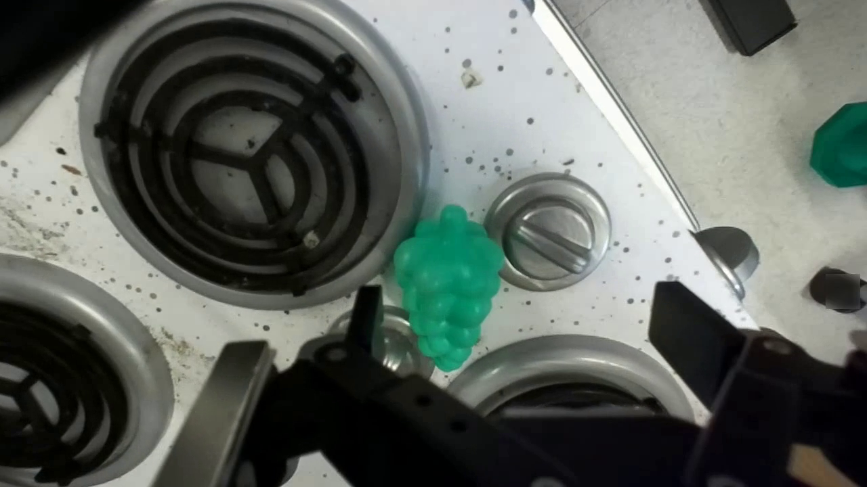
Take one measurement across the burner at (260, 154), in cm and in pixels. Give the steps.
Physical span ~ 13.4 cm
Endpoints: (85, 154), (427, 154)
Span in pixels = 427 - 85 = 342 px
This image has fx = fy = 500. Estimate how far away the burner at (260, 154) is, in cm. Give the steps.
Distance = focal length * physical span / span in pixels = 500 * 13.4 / 342 = 19.6 cm
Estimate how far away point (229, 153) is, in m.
0.194
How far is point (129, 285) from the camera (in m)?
0.230
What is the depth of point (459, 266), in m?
0.185
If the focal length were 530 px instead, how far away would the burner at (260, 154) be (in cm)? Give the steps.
Distance = focal length * physical span / span in pixels = 530 * 13.4 / 342 = 20.8 cm
